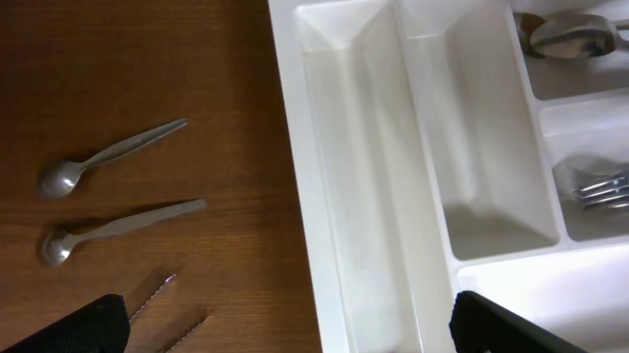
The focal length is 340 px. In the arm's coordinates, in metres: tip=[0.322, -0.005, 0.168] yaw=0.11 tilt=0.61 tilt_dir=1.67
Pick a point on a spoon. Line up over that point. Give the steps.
Spoon: at (57, 182)
Going straight down, the gripper lands at: (289, 267)
Error right in the picture ≈ -0.185 m
Error up in the picture ≈ 0.064 m
Picture right, in the arm's axes = (cos(yaw), sin(yaw)) = (cos(0.11), sin(0.11)) = (0.994, 0.110)
Picture up, in the arm's axes = (-sin(yaw), cos(yaw)) = (-0.110, 0.994)
Move = error right × picture right + error up × picture up = -0.185 × (0.994, 0.110) + 0.064 × (-0.110, 0.994) = (-0.191, 0.043) m
Goal = tip + move = (0.322, -0.005) + (-0.191, 0.043) = (0.131, 0.038) m
Distance to move = √((-0.191)² + 0.043²) = 0.196 m
Lined up already (within 0.02 m)? 0.196 ≥ 0.02, so no
